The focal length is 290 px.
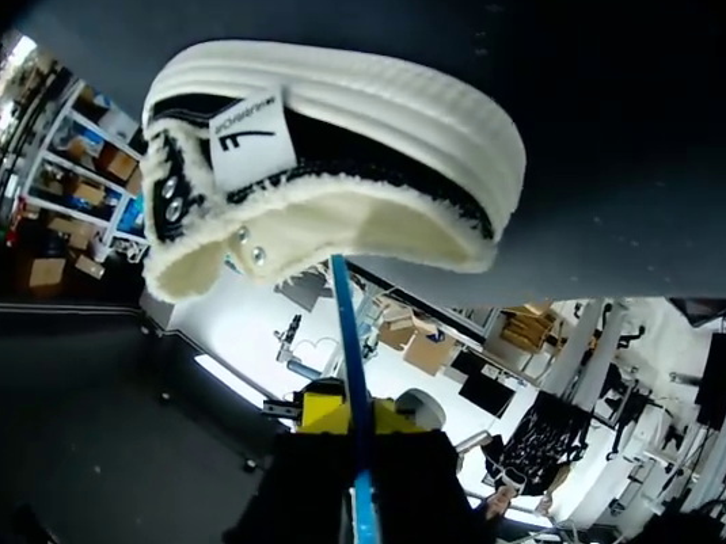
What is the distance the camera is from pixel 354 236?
15.1 centimetres

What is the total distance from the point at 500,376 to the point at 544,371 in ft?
1.905

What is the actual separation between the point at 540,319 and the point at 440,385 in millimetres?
1352

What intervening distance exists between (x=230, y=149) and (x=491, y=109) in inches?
3.69

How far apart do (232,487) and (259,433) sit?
0.892 m

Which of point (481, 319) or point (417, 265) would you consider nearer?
point (417, 265)

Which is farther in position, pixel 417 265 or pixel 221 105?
pixel 417 265

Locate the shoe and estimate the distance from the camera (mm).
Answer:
(341, 139), 86 mm

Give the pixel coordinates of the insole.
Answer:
(346, 341)

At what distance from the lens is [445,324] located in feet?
4.460

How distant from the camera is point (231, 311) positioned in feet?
11.448

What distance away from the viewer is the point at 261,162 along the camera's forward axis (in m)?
0.090

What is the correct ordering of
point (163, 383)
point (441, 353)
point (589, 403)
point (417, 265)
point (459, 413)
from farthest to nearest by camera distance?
point (163, 383) → point (459, 413) → point (441, 353) → point (589, 403) → point (417, 265)

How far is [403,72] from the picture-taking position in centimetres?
7.9

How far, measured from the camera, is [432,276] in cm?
40.1

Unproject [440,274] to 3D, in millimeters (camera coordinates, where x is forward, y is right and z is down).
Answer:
(365, 101, 3)

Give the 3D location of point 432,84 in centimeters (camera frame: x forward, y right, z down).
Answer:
(7.7, 2.3, -6.2)

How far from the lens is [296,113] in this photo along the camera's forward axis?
0.290 feet

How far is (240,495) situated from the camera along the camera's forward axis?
254.9cm
